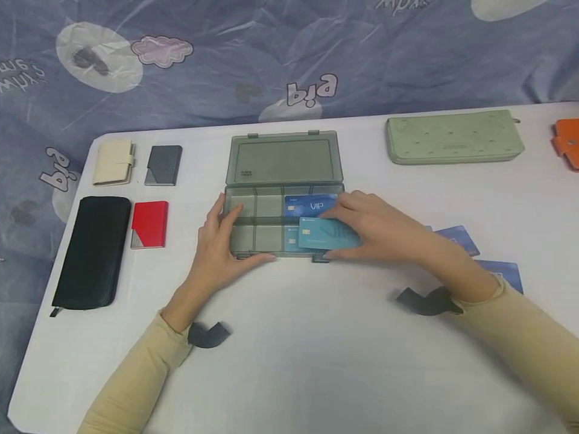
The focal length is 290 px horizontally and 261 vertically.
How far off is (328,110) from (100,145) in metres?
0.50

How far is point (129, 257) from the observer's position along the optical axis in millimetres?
467

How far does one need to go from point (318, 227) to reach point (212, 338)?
0.23 m

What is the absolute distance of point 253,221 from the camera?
0.49 m

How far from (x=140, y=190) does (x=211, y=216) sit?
19.1cm

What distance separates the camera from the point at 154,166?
0.54 meters

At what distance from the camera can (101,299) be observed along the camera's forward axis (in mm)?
426

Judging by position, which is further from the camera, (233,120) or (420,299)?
(233,120)

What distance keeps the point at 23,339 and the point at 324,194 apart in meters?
0.58

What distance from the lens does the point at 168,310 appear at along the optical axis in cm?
38.7

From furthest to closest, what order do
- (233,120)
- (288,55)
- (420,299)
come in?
(233,120)
(288,55)
(420,299)

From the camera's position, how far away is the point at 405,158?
1.689 feet

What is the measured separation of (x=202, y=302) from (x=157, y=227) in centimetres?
18.1

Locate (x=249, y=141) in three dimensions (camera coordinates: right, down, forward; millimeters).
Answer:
(-77, -164, 553)

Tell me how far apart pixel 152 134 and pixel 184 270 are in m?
0.34

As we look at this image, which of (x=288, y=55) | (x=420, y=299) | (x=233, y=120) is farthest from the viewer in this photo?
(x=233, y=120)

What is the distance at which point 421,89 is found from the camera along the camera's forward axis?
0.61m

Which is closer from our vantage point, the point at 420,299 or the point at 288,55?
the point at 420,299

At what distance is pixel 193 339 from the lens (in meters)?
0.39

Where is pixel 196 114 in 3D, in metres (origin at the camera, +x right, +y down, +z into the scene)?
(-0.190, -0.235, 0.562)

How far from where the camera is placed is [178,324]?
375 mm

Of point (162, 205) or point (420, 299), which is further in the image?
point (162, 205)

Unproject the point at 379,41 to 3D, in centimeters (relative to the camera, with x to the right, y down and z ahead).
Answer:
(14.3, -31.6, 49.1)
